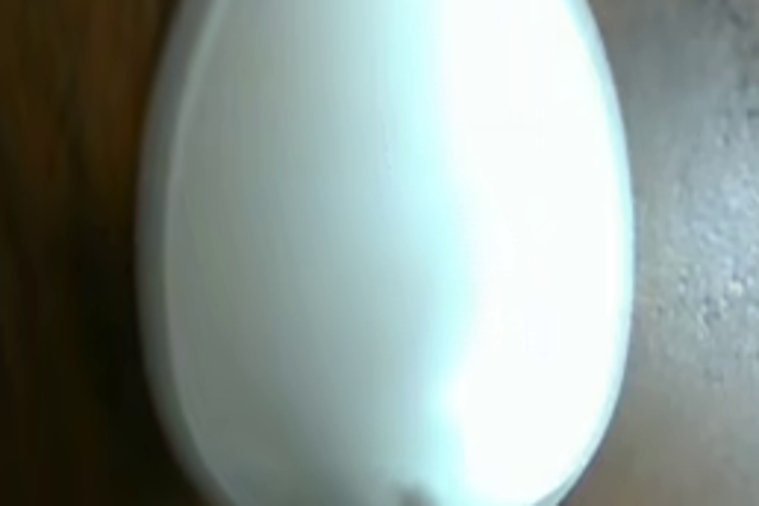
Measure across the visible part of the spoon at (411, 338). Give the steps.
True size ~ 4.0 cm
Endpoints: (145, 338), (625, 338)
Apparent size = 625 - 145 = 480 px
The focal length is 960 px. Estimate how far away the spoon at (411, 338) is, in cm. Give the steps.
Distance from the camera = focal length * true size / apparent size = 960 * 4.0 / 480 = 8.0 cm
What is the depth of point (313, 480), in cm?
8.2
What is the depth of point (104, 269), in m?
0.077
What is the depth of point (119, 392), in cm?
8.2
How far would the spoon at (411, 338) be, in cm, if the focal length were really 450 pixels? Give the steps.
Distance from the camera = focal length * true size / apparent size = 450 * 4.0 / 480 = 3.8 cm
